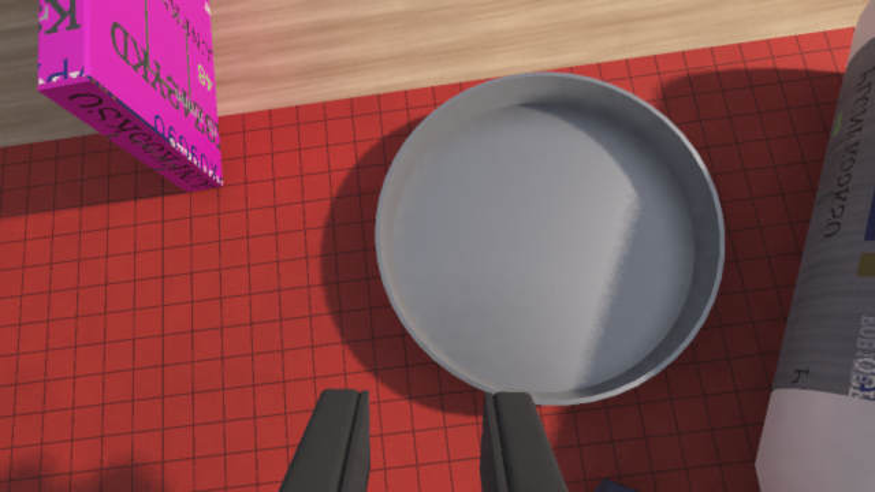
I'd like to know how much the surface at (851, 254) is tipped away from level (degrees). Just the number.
71
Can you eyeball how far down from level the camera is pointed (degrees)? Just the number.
76
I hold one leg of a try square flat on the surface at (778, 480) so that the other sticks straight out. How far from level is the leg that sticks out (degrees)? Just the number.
4
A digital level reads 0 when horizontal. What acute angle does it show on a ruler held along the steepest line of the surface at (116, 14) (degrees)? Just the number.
90
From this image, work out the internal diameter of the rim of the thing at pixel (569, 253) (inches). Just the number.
3
